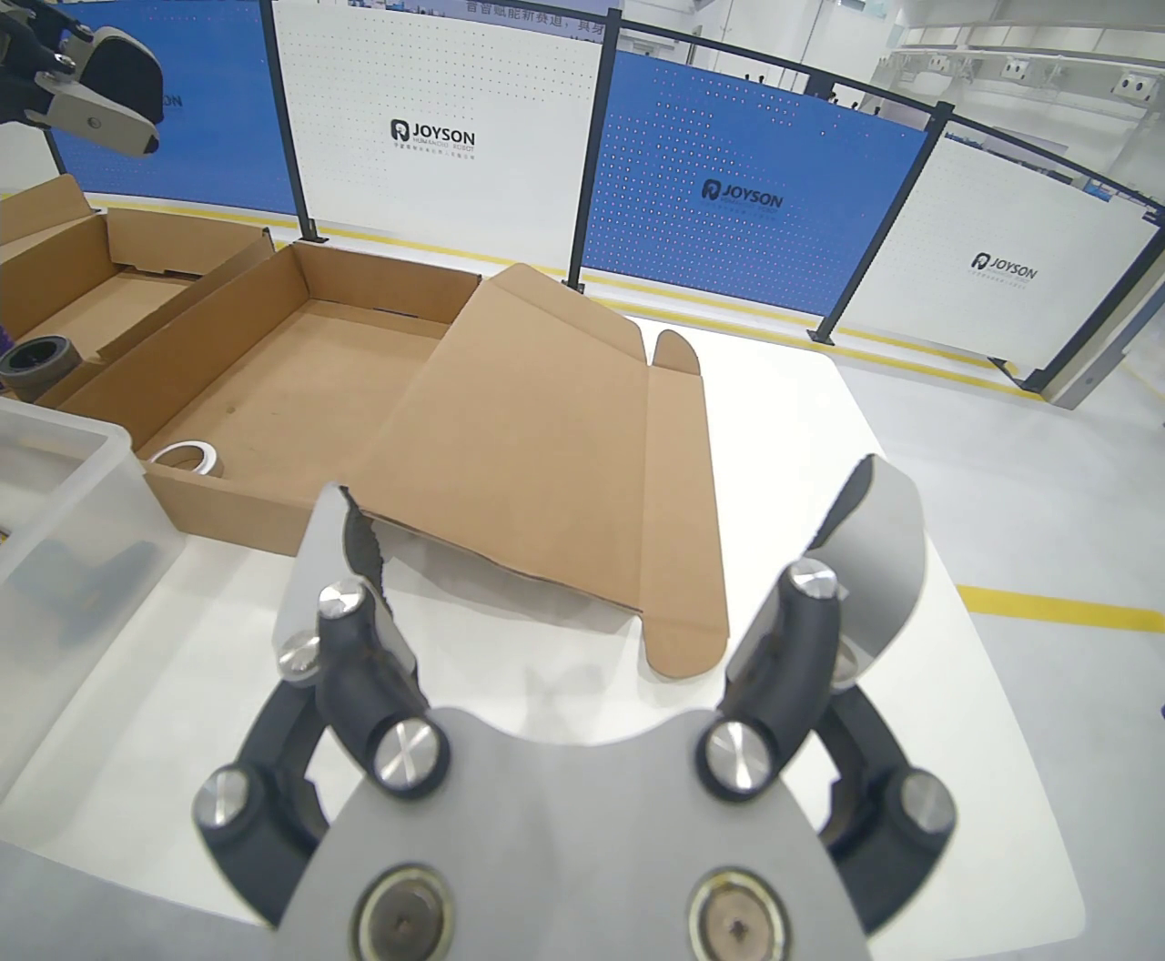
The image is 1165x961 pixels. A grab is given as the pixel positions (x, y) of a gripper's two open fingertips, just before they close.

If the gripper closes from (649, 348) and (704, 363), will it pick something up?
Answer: Yes

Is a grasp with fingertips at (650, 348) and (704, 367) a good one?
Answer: Yes

